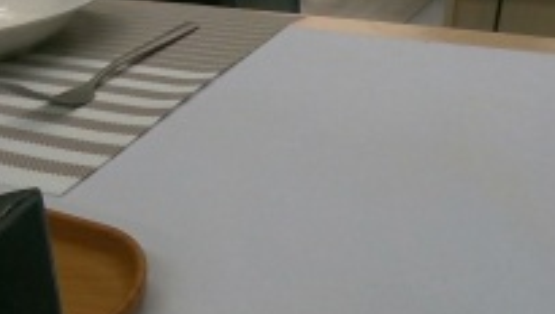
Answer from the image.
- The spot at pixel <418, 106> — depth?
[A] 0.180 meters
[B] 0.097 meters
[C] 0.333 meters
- [C]
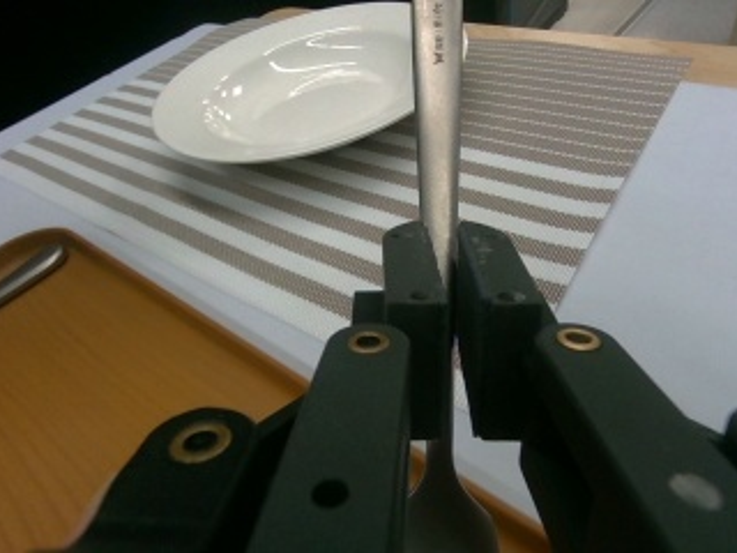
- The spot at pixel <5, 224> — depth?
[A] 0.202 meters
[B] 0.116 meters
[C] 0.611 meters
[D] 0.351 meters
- [D]
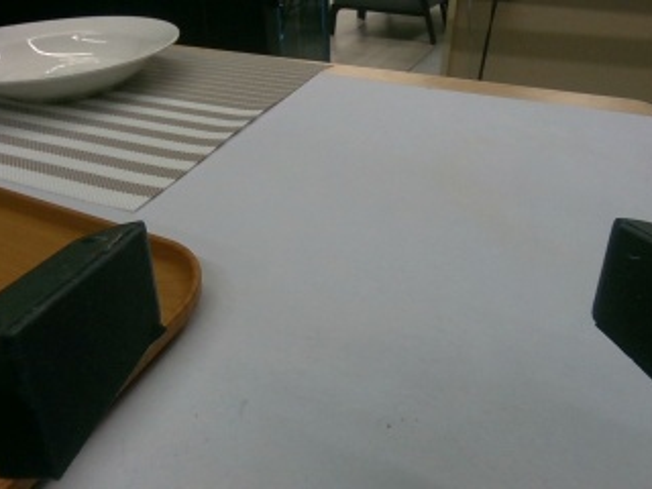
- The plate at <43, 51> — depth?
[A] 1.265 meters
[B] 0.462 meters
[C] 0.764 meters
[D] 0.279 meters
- [B]
